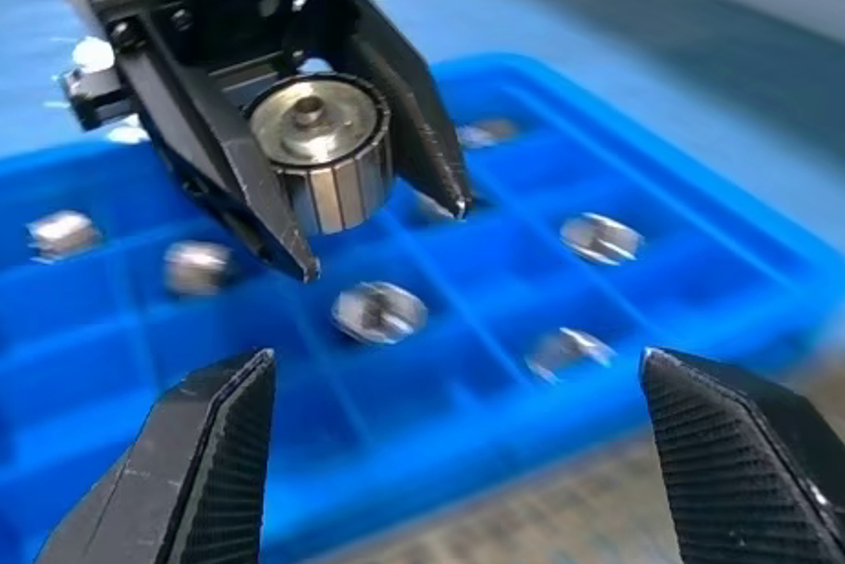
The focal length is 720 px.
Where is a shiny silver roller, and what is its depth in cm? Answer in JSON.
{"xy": [320, 125], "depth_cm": 16.2}
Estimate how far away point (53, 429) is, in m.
0.248
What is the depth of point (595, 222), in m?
0.306
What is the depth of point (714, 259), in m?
0.276
